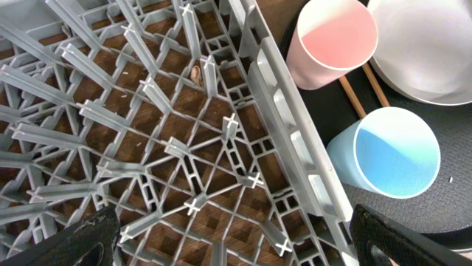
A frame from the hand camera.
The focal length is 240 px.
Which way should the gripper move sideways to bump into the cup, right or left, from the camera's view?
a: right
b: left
a
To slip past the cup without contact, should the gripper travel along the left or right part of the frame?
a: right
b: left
b
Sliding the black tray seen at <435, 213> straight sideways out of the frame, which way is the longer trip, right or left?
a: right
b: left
b
